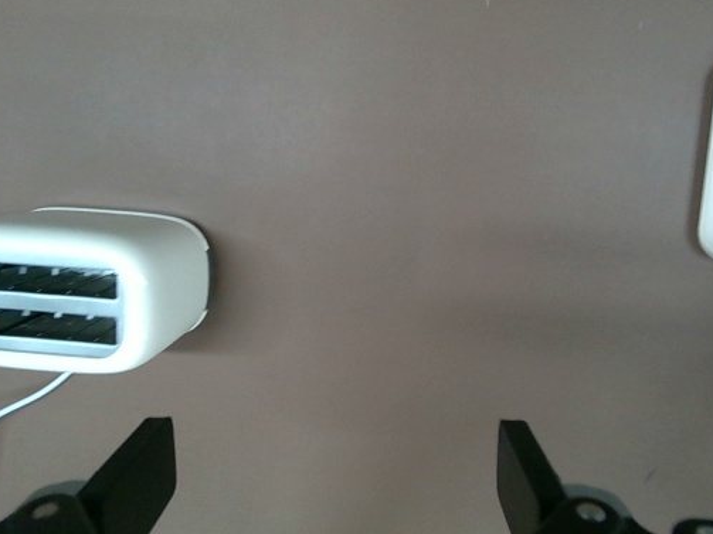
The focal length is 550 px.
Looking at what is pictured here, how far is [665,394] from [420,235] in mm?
342

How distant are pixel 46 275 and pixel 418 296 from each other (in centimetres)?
38.0

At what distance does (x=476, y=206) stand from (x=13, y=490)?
672mm

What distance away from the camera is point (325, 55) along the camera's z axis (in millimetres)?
591

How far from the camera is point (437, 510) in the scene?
2.217ft

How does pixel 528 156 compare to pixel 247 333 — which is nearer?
pixel 528 156

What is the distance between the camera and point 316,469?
67.6cm

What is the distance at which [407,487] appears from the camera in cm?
67.3

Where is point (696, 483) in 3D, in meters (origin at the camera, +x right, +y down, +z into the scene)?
(0.406, 0.259, 0.650)

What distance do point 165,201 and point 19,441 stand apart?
358 millimetres

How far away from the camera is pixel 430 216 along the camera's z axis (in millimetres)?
614

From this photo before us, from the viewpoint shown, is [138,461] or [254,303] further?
[254,303]

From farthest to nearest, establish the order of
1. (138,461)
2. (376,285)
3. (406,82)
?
(376,285), (406,82), (138,461)

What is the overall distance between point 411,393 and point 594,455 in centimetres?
23.1

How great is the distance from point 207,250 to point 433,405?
0.318m

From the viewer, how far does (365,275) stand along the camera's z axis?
0.631m

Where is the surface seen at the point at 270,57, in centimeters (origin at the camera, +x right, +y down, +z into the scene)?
(-9.5, -23.0, 59.5)

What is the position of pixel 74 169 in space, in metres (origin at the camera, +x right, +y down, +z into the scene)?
(-0.323, -0.112, 0.630)

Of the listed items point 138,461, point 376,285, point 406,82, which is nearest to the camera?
point 138,461

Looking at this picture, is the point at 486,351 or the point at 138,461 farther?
the point at 486,351

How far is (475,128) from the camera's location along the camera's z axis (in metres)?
0.594

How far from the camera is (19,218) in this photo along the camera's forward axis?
1.793ft

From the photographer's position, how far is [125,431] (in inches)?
26.90
